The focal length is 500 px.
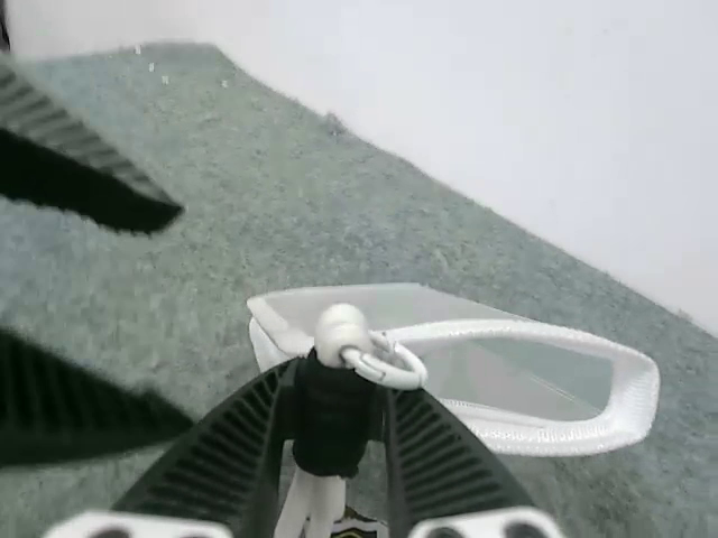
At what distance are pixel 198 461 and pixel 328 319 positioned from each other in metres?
0.04

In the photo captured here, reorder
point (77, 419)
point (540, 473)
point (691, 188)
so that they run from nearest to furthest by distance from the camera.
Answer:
1. point (77, 419)
2. point (540, 473)
3. point (691, 188)

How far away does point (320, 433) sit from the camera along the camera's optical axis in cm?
12.0

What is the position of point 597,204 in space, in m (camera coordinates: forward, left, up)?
(0.463, -0.209, 0.060)

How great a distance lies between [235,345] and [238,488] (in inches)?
9.90

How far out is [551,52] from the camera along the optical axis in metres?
0.43

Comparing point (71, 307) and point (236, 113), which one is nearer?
point (71, 307)

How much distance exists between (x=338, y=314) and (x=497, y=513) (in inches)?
2.16

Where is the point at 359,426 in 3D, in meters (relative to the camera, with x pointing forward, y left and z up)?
(0.120, 0.002, -0.037)

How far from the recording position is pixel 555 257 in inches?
18.67

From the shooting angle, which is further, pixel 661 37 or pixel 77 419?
pixel 661 37

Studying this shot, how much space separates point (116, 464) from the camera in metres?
0.25

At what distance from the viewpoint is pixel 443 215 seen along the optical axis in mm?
487

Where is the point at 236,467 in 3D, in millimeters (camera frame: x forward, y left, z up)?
(90, 24, -35)

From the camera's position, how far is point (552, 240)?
49.9 cm

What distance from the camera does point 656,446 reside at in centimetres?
32.7

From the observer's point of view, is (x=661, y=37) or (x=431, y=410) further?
(x=661, y=37)

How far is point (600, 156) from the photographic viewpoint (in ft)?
1.46

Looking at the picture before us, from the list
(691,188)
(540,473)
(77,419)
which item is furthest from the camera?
(691,188)

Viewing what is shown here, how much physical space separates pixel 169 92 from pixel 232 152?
130mm

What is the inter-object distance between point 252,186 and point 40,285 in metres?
0.19

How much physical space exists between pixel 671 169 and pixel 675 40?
0.324ft

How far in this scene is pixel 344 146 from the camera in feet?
1.79
